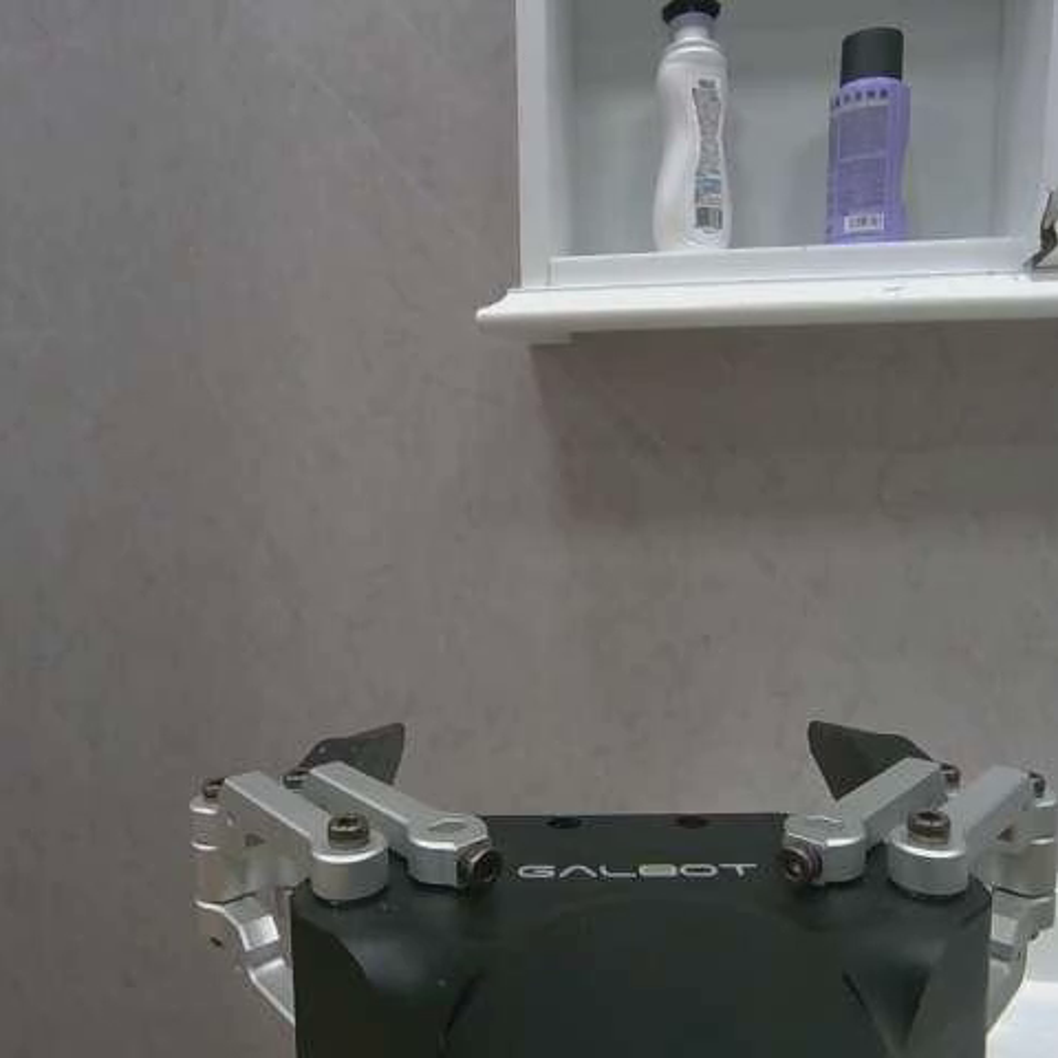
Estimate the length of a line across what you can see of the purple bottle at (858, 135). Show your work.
Actual size ≈ 4.2 cm
Endpoints: (829, 134), (906, 137)
Size in the image = √((906 - 829)² + (137 - 134)²) = 77 px
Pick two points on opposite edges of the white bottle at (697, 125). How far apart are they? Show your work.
Actual size ≈ 3.5 cm
Endpoints: (662, 125), (724, 125)
Size in the image = 724 - 662 = 62 px
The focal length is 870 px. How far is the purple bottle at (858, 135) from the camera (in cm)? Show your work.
Distance from the camera = focal length · actual size / size in the image = 870 · 4.2 / 77 = 47.5 cm
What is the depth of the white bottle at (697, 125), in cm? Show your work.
Distance from the camera = focal length · actual size / size in the image = 870 · 3.5 / 62 = 49.1 cm
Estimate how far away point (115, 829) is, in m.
0.719
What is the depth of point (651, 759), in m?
0.625
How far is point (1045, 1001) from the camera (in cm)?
54.1
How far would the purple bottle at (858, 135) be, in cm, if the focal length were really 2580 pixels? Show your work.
Distance from the camera = focal length · actual size / size in the image = 2580 · 4.2 / 77 = 140.7 cm
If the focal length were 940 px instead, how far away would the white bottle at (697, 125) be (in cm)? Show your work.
Distance from the camera = focal length · actual size / size in the image = 940 · 3.5 / 62 = 53.1 cm
